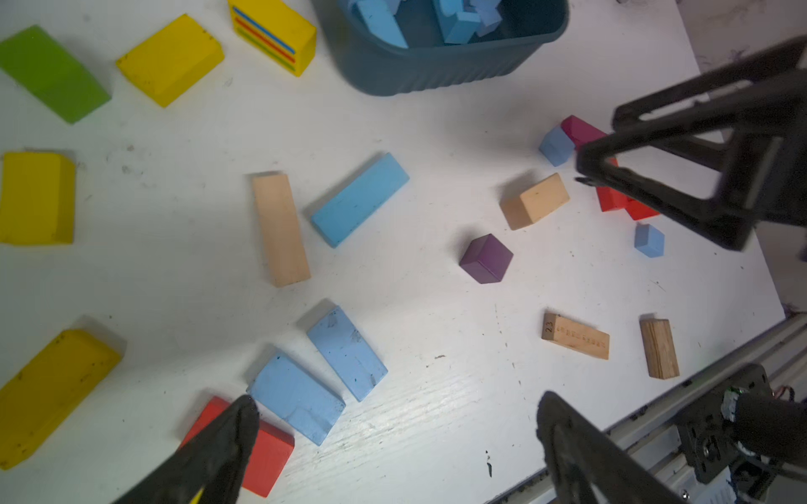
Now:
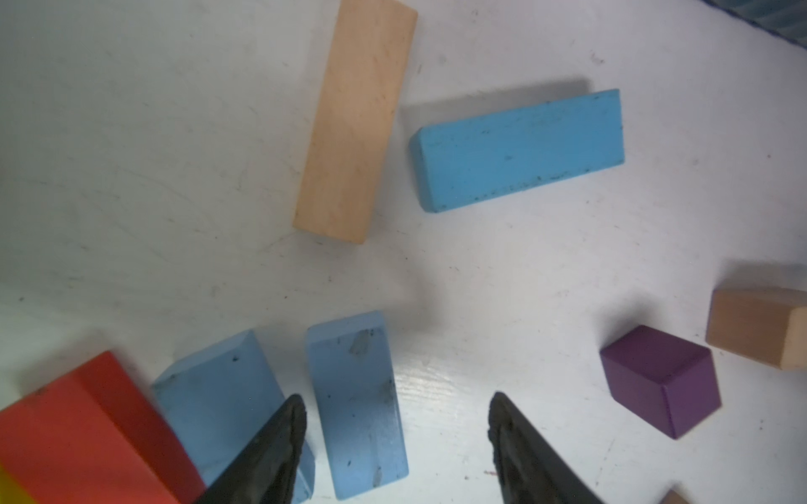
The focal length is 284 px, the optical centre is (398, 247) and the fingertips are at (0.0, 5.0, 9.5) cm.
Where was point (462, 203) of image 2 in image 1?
[346, 235]
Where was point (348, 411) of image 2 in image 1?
[342, 354]
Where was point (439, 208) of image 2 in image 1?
[337, 243]
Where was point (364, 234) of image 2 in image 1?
[310, 272]
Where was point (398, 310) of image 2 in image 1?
[344, 301]
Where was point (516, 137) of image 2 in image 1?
[355, 196]
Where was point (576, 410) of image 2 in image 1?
[465, 300]
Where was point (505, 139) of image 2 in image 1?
[350, 199]
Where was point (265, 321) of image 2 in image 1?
[283, 340]
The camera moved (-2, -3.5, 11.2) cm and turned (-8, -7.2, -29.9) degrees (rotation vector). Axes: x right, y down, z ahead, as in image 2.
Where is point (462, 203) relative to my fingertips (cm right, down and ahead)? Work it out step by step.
Match in image 1: (346, 235)
Lens distortion: small
With the camera's turn undone = (346, 235) rotated by (8, 7.2, 29.9) degrees = (403, 181)
Shift in x = 403 - 462 = -59 px
Pixels from centre = 403 - 398 = 5 px
Depth = (focal length · move right - pixels from centre · move ahead) / shift = (284 · (-2) - 5 · 11.2) / (-59) = (-568 - 56) / (-59) = -624 / (-59) = 10.6 cm
Right of the camera = (x - centre x) · depth / focal length = (462 - 398) · 10.6 / 284 = 2.4 cm
Down from the camera = (y - centre y) · depth / focal length = (203 - 247) · 10.6 / 284 = -1.6 cm
Offset = (right, down, depth) - fingertips = (2.4, -1.6, 10.6) - (0.0, 5.0, 9.5) = (2.4, -6.6, 1.1) cm
Between the fingers? no
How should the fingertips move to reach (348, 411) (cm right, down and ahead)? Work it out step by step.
Match in image 1: (342, 354)
Lens distortion: small
With the camera's turn undone = (342, 354) rotated by (8, 7.2, 29.9) degrees = (345, 280)
Shift in y = 280 - 411 = -131 px
Pixels from centre = 280 - 247 = 33 px
Depth = (focal length · move down - pixels from centre · move ahead) / shift = (284 · (-3.5) - 33 · 11.2) / (-131) = (-994 - 369.6) / (-131) = -1363.6 / (-131) = 10.4 cm
Right of the camera ≈ -1.8 cm
Down from the camera ≈ 5.6 cm
Offset = (right, down, depth) - fingertips = (-1.8, 5.6, 10.4) - (0.0, 5.0, 9.5) = (-1.8, 0.6, 0.9) cm
Between the fingers? maybe
